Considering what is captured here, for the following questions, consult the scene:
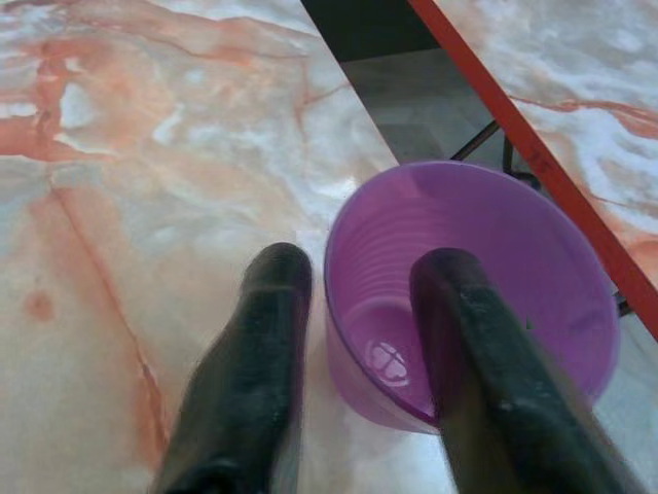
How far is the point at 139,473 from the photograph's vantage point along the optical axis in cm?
14.2

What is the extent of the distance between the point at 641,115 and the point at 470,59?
113mm

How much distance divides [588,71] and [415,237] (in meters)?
0.23

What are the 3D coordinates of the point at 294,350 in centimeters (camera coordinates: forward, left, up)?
(6.7, 0.6, -1.7)

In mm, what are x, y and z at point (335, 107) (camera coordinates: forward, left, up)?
(245, -3, 81)

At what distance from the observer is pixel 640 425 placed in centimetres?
89.9

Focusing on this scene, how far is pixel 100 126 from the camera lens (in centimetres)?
21.7

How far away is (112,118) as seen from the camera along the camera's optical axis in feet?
0.72

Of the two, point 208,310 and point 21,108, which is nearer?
point 208,310

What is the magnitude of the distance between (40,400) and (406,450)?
0.450 feet

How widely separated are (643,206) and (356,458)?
0.20 meters

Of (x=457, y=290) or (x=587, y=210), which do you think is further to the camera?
(x=587, y=210)

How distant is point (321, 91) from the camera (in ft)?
0.82

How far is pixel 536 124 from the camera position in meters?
0.24

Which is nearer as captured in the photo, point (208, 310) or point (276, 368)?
point (276, 368)

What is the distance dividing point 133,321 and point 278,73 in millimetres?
169

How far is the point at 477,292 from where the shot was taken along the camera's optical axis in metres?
0.08

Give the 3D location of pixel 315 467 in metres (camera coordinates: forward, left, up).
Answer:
(0.149, 0.006, -0.082)

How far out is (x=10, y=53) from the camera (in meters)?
0.24

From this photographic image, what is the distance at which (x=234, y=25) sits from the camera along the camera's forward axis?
10.81 inches

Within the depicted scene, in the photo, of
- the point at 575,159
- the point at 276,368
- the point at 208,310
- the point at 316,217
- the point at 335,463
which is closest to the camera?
the point at 276,368

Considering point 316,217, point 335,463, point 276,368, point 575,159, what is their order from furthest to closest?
point 575,159 → point 316,217 → point 335,463 → point 276,368

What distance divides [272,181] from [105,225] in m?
0.08
